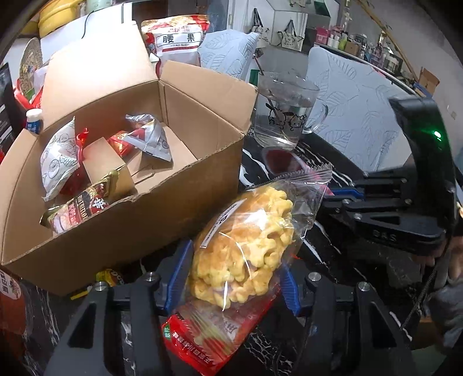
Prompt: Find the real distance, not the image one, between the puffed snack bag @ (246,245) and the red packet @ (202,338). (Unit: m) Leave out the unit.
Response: 0.088

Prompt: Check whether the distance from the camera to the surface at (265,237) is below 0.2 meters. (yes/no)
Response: yes

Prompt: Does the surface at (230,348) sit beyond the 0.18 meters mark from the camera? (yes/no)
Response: no

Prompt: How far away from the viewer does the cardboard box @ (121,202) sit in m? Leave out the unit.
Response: 0.083

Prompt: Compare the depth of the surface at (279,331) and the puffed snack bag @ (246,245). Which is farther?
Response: surface at (279,331)

